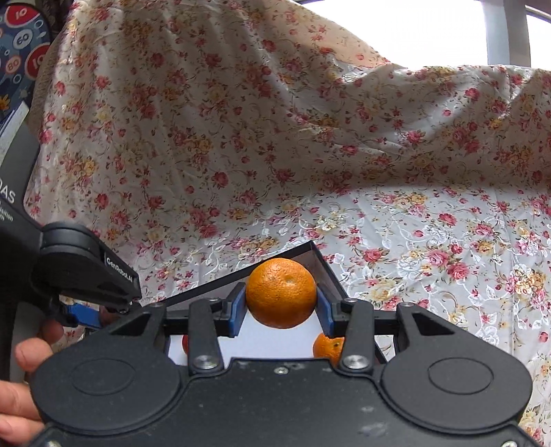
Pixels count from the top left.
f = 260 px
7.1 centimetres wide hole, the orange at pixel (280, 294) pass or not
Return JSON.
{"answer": true}

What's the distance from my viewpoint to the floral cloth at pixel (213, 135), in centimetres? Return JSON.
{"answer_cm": 39}

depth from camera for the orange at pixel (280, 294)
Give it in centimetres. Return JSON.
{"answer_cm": 12}

